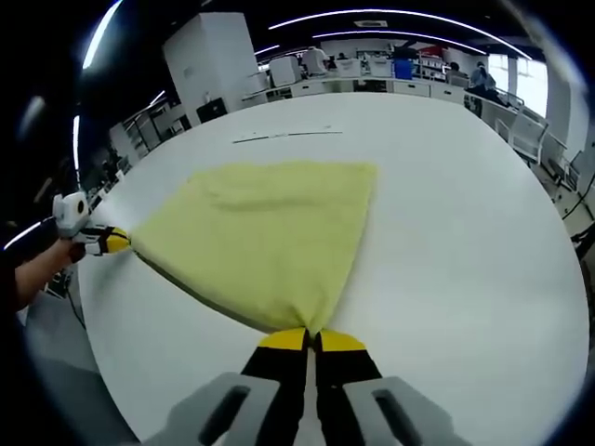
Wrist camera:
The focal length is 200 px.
Seen from the camera, pixel [178, 106] lies at a depth of 222 cm.
Ranking pixel [218, 112] and pixel [203, 282] by depth, the farther comes out as pixel [218, 112].
Pixel [203, 282] and pixel [218, 112] are 283 cm apart.
In this photo, of pixel [378, 304] and pixel [266, 75], the more distant one is pixel [266, 75].
The picture puts pixel [208, 82] at a depth of 184 cm.
Seen from the camera, pixel [206, 93] lies at a depth of 195 cm.
